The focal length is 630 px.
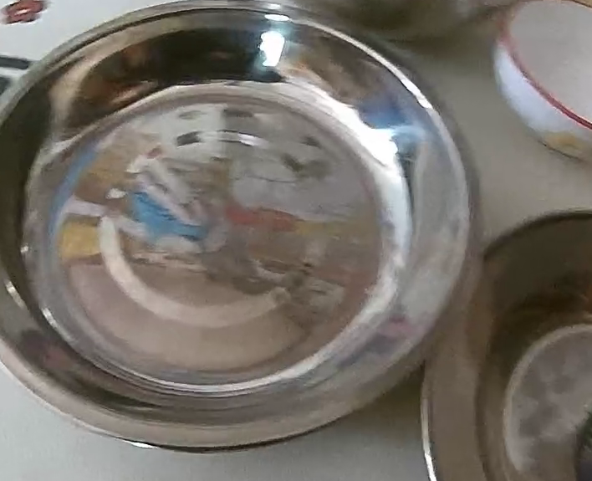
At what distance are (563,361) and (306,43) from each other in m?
0.149

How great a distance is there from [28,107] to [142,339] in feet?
0.299

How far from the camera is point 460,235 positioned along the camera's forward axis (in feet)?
0.613

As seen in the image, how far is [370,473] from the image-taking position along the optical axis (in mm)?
177

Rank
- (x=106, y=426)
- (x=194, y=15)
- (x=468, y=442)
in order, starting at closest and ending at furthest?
(x=106, y=426)
(x=468, y=442)
(x=194, y=15)

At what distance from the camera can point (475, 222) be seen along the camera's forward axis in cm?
19.0

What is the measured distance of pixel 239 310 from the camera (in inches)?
7.52

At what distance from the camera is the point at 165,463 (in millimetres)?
173

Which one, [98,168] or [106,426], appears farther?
[98,168]

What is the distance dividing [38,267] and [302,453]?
100mm

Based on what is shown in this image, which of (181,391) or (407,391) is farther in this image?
(407,391)

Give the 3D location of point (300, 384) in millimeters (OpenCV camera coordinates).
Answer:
(1, 40, 170)

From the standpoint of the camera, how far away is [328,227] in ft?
0.682

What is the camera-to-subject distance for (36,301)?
177 millimetres

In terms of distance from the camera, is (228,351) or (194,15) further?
(194,15)

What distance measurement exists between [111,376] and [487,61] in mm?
214

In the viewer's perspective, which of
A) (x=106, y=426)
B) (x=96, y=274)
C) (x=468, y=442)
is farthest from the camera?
(x=96, y=274)

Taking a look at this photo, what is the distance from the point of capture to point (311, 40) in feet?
0.744

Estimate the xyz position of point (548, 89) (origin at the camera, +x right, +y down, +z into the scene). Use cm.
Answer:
(10.9, -7.2, 25.9)

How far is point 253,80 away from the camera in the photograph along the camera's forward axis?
0.757 ft

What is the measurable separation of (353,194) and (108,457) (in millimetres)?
117

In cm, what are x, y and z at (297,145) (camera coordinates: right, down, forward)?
(0.0, -3.4, 22.3)

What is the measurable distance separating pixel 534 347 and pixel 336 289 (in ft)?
0.236
